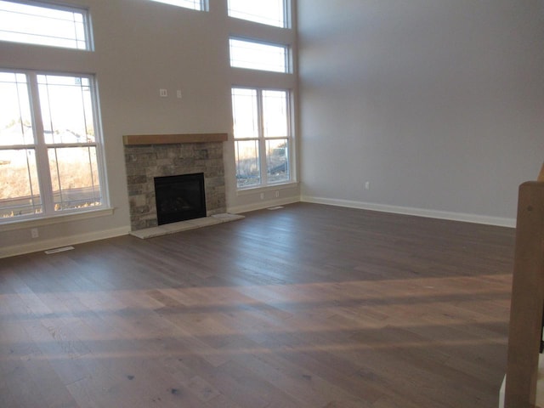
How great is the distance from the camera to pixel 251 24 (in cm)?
666

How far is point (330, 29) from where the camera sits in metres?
6.81

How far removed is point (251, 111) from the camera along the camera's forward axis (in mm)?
7020

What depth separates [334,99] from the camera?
22.8ft

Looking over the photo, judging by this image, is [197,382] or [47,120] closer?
[197,382]

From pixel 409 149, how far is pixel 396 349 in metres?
4.34

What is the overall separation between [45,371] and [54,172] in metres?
3.36

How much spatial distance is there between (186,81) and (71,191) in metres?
2.29

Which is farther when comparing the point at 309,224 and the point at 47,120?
the point at 309,224

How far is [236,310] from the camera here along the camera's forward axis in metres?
2.96

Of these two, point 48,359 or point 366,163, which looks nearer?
point 48,359

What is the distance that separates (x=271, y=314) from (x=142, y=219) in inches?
135

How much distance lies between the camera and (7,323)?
2.89m

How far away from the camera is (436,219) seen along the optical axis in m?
5.81

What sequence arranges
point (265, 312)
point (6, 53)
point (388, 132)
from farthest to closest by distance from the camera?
point (388, 132) > point (6, 53) > point (265, 312)

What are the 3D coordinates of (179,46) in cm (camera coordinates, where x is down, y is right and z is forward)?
(-232, -136, 584)

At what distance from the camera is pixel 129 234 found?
5.54 metres

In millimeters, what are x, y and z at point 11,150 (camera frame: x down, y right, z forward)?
(-620, -3041, 4625)

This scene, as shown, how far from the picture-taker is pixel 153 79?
18.4ft

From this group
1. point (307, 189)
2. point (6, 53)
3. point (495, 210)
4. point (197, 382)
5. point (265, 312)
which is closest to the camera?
point (197, 382)

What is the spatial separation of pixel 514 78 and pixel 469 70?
57 cm

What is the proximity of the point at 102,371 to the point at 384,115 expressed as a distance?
545 cm

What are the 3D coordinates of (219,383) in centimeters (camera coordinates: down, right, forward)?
(94, -27, 208)
